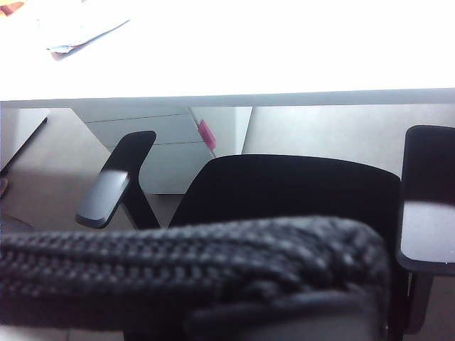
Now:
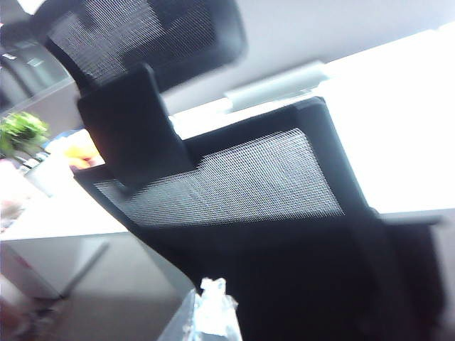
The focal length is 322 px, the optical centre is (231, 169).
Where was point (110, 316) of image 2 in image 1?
[59, 195]
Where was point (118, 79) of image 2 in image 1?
out of view
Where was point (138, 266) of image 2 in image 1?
[87, 147]
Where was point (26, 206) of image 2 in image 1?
out of view
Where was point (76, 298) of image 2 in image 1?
[19, 177]
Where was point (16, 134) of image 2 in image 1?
out of view
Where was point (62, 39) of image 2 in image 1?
out of view
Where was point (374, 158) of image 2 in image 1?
[373, 30]
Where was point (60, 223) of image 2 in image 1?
out of view
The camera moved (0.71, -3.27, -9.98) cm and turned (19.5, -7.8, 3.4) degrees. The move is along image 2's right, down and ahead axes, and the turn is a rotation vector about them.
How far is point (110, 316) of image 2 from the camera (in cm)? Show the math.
In image 1: (59, 195)
Lens distortion: small
Without the rotation = (59, 195) rotated by (-19.5, 7.8, -3.4) degrees = (104, 317)
Shift in x = 104 - 110 = -6 px, too small to triangulate
Estimated depth ≈ 168.8 cm
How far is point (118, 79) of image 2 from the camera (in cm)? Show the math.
In image 1: out of view, so can't triangulate
Estimated depth ≈ 36.6 cm
